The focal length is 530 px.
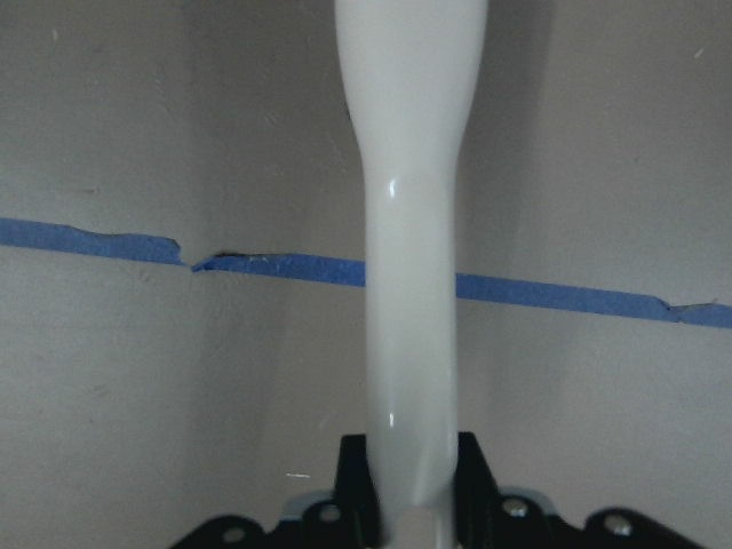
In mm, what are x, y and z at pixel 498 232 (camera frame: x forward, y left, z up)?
(199, -47, 14)

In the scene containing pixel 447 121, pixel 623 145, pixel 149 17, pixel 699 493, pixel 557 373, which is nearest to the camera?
pixel 447 121

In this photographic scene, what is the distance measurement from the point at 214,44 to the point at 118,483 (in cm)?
17.7

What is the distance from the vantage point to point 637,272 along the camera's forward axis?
0.207 meters

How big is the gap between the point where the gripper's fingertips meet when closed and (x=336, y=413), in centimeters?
6.2

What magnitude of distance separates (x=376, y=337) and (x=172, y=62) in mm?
120

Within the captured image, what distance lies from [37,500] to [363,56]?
8.68 inches

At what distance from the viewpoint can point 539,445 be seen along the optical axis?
0.737ft

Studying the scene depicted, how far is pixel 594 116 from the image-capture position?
0.623ft

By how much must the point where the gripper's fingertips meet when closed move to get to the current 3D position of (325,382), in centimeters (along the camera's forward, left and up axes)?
(5.2, 3.0, 1.5)

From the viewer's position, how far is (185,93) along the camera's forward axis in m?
0.180

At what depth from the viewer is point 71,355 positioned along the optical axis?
20.2cm

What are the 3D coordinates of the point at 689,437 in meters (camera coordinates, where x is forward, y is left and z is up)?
(0.229, -0.138, -0.072)

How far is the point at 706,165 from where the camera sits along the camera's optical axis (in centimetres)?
19.8

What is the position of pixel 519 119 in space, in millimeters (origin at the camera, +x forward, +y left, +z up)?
(188, -52, 54)

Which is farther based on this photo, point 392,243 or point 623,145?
point 623,145

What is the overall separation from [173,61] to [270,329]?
0.101 meters

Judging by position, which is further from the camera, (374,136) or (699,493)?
(699,493)

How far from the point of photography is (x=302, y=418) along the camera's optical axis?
8.47 inches

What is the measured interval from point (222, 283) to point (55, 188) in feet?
0.217

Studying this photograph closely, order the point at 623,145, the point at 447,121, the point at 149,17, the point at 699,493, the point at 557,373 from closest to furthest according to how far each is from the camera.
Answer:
1. the point at 447,121
2. the point at 149,17
3. the point at 623,145
4. the point at 557,373
5. the point at 699,493

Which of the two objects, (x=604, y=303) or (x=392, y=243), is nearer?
(x=392, y=243)

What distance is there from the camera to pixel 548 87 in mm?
186

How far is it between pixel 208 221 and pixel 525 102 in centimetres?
12.1

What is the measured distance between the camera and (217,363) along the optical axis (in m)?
0.207

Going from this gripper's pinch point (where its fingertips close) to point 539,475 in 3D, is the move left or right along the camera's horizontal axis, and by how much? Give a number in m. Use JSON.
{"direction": "right", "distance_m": 0.061}

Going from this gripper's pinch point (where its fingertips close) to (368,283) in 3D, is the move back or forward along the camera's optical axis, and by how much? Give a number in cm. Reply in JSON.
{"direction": "back", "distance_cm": 2.7}
